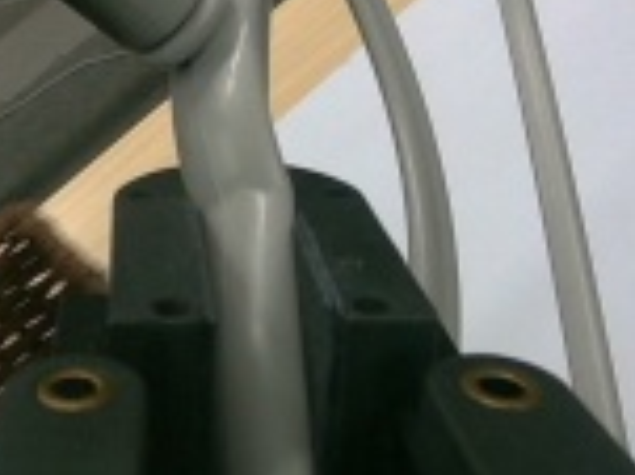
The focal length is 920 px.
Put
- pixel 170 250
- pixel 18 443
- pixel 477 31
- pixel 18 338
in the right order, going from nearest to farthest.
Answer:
pixel 18 443 → pixel 170 250 → pixel 18 338 → pixel 477 31

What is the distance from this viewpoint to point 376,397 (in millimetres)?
84

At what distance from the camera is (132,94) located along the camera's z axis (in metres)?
1.612

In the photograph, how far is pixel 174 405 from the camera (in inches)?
3.19

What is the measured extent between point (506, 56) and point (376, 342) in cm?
42.6

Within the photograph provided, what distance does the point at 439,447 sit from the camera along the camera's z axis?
0.075 m

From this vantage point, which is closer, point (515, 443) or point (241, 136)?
point (515, 443)

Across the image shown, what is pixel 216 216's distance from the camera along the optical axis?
0.099m

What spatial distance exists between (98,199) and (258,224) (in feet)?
1.440

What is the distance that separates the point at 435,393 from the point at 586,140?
384mm

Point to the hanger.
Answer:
[233,170]

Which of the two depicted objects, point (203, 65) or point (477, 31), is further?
point (477, 31)

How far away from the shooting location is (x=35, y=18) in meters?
1.839

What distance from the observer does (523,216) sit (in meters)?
0.421

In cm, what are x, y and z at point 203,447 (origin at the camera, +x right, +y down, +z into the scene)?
(-1.1, 1.9, 8.4)

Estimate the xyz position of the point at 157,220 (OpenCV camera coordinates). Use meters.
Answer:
(-0.018, -0.002, 0.099)

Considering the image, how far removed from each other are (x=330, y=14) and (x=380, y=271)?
0.499 m

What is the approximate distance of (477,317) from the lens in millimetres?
395
